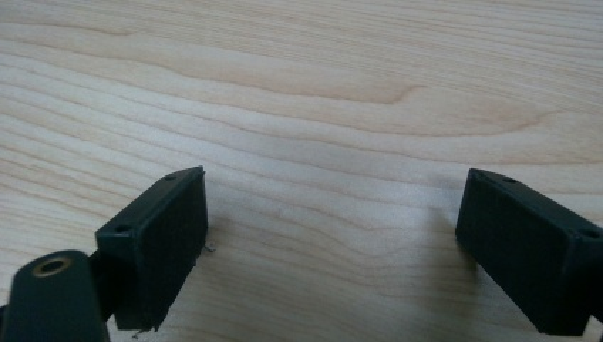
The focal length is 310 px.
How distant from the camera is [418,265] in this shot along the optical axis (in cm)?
9.7

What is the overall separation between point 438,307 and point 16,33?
0.703 feet

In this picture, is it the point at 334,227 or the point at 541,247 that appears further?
the point at 334,227

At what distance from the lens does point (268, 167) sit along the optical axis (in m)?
0.113

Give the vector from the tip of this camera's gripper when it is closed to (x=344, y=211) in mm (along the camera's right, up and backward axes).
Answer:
(6, -7, 7)

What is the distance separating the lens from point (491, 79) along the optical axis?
0.432 feet

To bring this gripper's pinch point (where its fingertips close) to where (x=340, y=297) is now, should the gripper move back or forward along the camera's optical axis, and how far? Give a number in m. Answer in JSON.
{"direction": "back", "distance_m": 0.019}

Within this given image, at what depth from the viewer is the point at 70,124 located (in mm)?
123

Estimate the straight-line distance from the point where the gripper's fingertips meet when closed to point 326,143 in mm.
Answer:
18

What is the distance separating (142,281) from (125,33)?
5.27 inches

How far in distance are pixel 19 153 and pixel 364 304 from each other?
0.137 m

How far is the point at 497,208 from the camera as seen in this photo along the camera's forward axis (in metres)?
0.074

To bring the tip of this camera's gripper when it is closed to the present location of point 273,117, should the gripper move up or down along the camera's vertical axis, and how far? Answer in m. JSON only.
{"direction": "up", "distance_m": 0.028}

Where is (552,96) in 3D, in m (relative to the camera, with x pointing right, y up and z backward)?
(0.104, 0.031, -0.127)

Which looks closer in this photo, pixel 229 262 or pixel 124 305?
pixel 124 305

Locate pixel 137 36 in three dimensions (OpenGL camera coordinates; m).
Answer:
(-0.078, 0.064, -0.146)

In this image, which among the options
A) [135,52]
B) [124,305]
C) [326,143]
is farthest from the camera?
[135,52]

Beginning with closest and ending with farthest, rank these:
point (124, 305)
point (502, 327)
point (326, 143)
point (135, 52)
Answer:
point (124, 305), point (502, 327), point (326, 143), point (135, 52)

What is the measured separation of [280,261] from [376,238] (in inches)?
1.25

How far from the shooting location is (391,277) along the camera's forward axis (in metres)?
0.096

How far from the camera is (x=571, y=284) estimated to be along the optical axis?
5.8 centimetres

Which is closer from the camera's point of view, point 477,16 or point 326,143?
point 326,143

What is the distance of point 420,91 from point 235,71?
7.9 cm

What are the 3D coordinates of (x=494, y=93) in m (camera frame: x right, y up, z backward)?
(0.080, 0.032, -0.128)

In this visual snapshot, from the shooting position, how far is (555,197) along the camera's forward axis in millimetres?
107

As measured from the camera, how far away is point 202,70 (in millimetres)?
135
